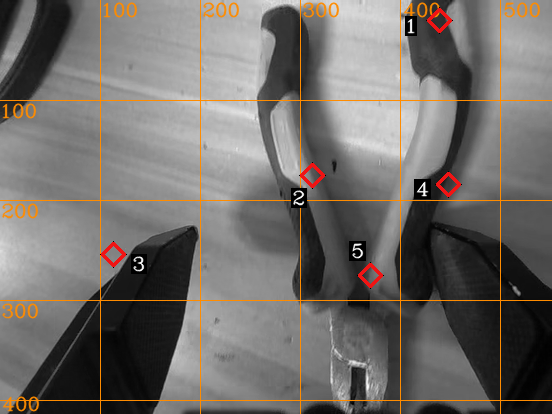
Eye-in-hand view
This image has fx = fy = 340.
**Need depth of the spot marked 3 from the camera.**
5.3 inches

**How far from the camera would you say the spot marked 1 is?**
3.7 inches

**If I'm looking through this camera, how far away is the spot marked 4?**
4.0 inches

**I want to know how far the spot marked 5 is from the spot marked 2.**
1.3 inches

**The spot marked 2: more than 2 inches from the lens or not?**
yes

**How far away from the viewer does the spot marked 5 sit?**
3.7 inches

